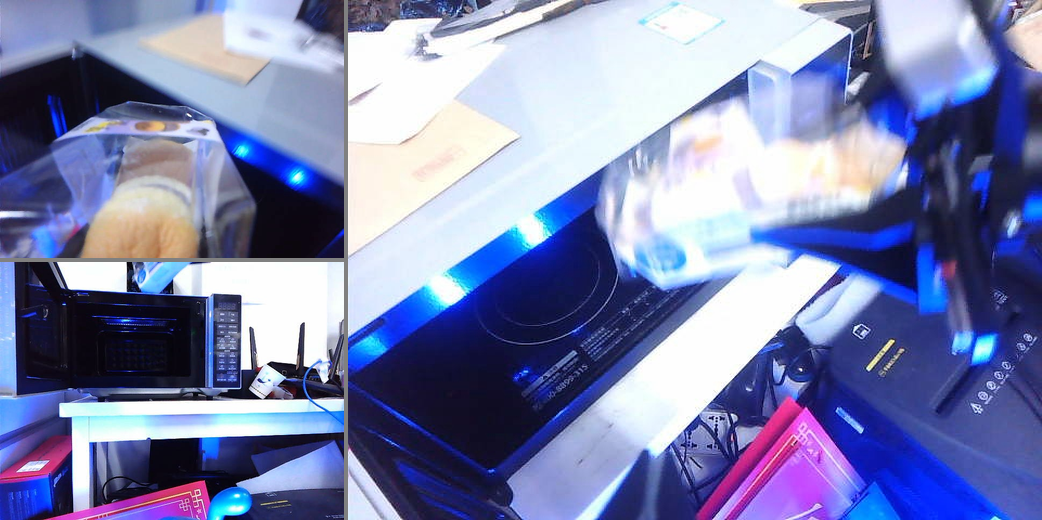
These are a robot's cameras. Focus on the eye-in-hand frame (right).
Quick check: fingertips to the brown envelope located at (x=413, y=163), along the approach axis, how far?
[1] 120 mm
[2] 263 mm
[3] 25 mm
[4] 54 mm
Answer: [2] 263 mm
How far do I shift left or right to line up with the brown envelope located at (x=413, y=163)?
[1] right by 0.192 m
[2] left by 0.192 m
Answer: [2] left by 0.192 m
